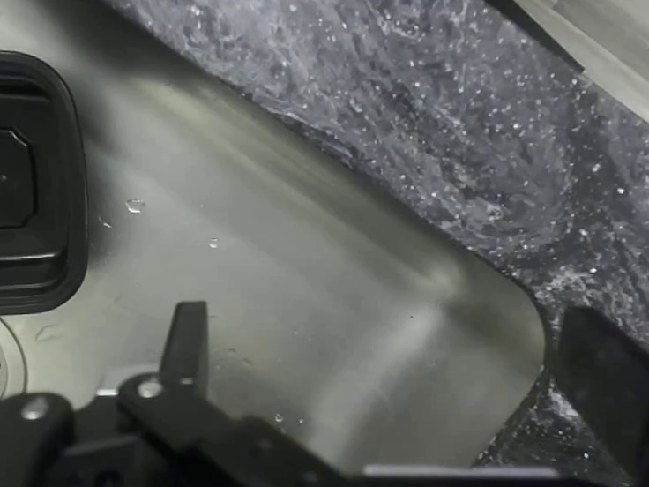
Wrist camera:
As for point x=207, y=192 and point x=55, y=401, the farther away is point x=207, y=192.
Comparing how far point x=412, y=438 and point x=158, y=455 are from the camera, the farther is point x=412, y=438.
The range from the camera to point x=304, y=177 is 0.394m.
